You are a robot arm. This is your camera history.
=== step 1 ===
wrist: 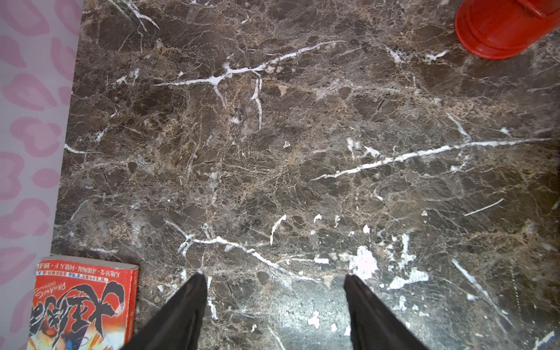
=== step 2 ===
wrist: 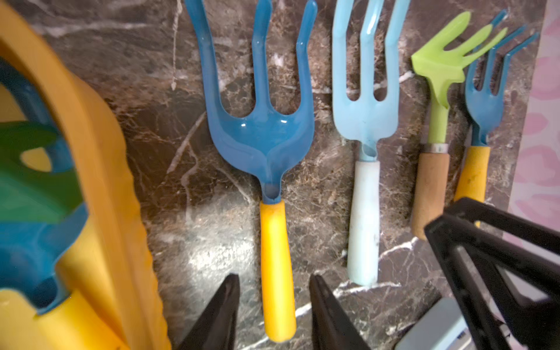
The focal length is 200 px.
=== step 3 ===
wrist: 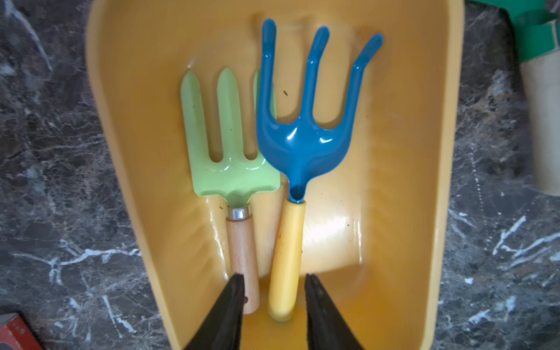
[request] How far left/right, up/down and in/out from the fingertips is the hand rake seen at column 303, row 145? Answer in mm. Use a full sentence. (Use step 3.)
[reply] In gripper coordinates, the offset from the fingertips to the hand rake seen at column 303, row 145 is 22 mm right, 41 mm up and 75 mm forward.
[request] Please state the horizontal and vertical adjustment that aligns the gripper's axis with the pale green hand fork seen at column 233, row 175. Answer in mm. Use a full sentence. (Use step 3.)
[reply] The lateral and vertical move bringing the gripper in line with the pale green hand fork seen at column 233, row 175 is 33 mm left and 15 mm up.
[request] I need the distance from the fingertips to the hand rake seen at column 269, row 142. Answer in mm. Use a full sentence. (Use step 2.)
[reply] The hand rake seen at column 269, row 142 is located 78 mm from the end effector's fingertips.
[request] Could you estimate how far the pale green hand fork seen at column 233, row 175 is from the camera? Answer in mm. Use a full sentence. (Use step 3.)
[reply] The camera is separated from the pale green hand fork seen at column 233, row 175 by 160 mm.
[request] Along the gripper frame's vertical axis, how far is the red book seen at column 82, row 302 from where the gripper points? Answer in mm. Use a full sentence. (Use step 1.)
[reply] In the wrist camera image, the vertical offset of the red book seen at column 82, row 302 from the gripper's pointing line is 187 mm down.
